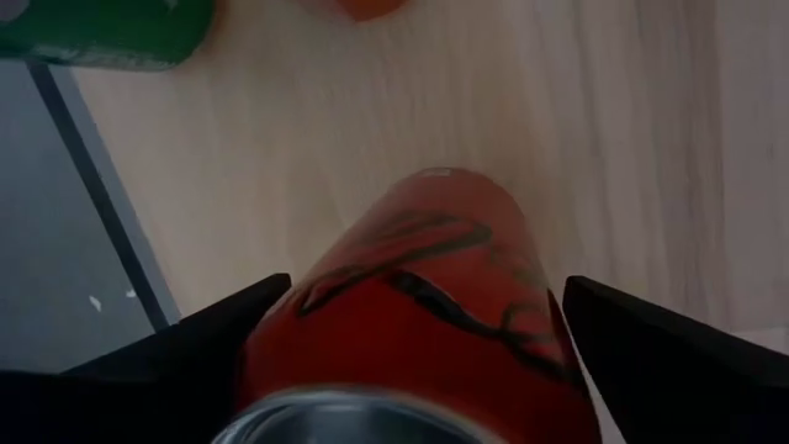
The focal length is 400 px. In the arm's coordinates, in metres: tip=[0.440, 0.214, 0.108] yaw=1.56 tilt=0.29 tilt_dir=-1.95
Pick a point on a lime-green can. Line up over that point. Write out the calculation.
Lime-green can: pixel (121, 35)
Where the gripper would land: (459, 240)
Gap right in the picture ≈ -0.102 m
Gap up in the picture ≈ 0.074 m
Picture right, in the arm's axes = (cos(yaw), sin(yaw)) = (cos(1.56), sin(1.56)) = (0.011, 1.000)
Picture up, in the arm's axes = (-sin(yaw), cos(yaw)) = (-1.000, 0.011)
Move = gap right × picture right + gap up × picture up = -0.102 × (0.011, 1.000) + 0.074 × (-1.000, 0.011) = (-0.075, -0.101) m
Goal = tip + move = (0.440, 0.214) + (-0.075, -0.101) = (0.365, 0.113) m
Length of the move = √((-0.075)² + (-0.101)²) = 0.126 m
Lined up already (within 0.02 m)? 0.126 ≥ 0.02, so no
